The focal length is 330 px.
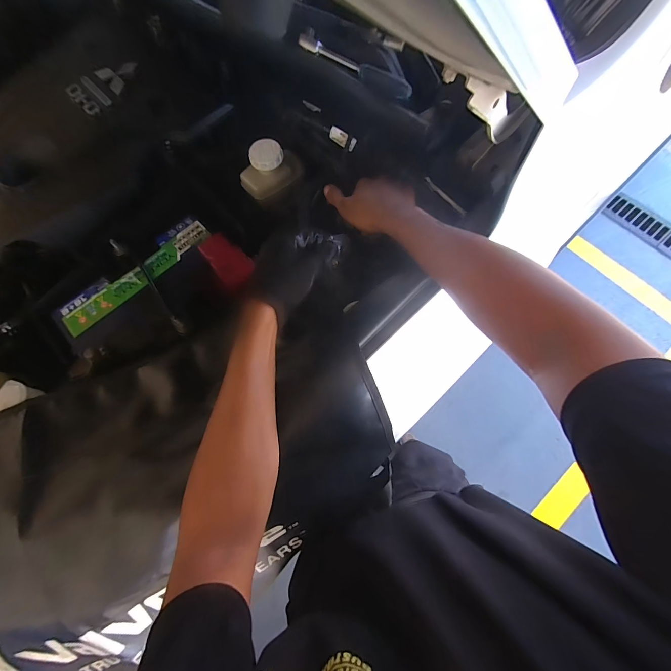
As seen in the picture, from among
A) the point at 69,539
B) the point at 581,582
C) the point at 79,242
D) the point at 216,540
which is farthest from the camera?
the point at 79,242

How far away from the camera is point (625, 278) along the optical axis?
1.680 m

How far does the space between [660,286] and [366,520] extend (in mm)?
2155

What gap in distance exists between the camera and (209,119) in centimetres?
60.8

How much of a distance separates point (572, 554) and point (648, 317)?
6.492ft

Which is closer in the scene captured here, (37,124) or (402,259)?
(402,259)

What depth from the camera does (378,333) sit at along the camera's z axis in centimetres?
39.1

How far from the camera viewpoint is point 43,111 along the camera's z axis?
2.077ft

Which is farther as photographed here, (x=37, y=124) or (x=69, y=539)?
(x=37, y=124)

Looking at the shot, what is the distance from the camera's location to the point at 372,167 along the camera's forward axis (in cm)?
55.5

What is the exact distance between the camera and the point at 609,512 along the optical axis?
0.196 m

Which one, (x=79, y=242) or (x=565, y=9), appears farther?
(x=565, y=9)

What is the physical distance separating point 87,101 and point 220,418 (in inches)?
27.15

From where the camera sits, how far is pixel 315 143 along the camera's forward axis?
1.882 ft

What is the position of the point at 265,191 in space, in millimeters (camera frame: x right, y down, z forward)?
(-124, -257, 582)

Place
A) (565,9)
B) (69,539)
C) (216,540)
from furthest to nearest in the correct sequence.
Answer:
(565,9)
(69,539)
(216,540)

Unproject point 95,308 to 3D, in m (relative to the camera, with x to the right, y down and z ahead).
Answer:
(-0.398, -0.045, 0.542)

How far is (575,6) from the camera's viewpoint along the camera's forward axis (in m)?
1.068

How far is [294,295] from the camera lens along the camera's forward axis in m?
0.372

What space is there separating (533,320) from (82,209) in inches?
28.44

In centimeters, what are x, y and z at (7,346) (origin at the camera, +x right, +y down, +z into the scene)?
(-54.1, 1.8, 54.0)

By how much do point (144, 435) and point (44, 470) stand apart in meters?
0.122

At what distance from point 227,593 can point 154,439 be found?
0.212 m
